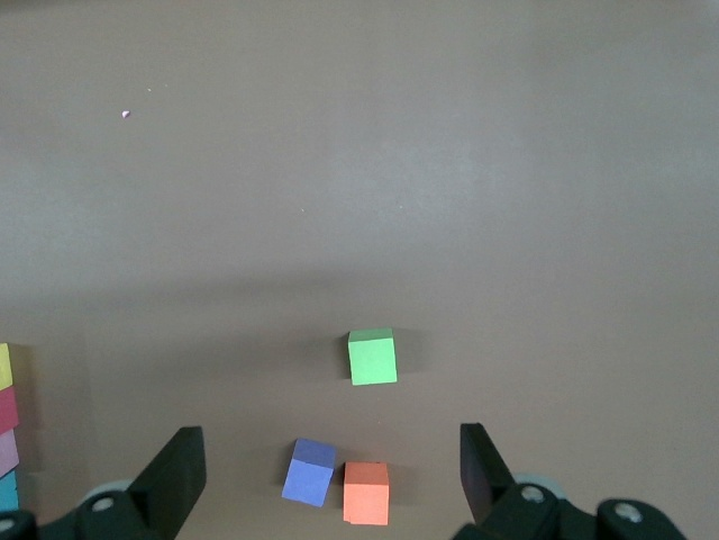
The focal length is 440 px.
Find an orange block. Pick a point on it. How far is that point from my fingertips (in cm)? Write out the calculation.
Where the fingertips would meet: at (333, 430), depth ~ 16.4 cm
Orange block: at (365, 478), depth ~ 60.9 cm
Ahead = object depth - fingertip depth = 60.9 - 16.4 = 44.5 cm
Right of the fingertips ~ 1.6 cm
Down from the fingertips ~ 23.1 cm
Total distance = sqrt(ahead**2 + right**2 + down**2) = sqrt(44.5**2 + 1.6**2 + 23.1**2) = 50.2 cm
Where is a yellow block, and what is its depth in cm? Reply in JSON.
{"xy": [6, 374], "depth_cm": 60.7}
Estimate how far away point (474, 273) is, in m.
0.620
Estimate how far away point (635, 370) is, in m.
0.640
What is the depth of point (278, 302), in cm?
61.9
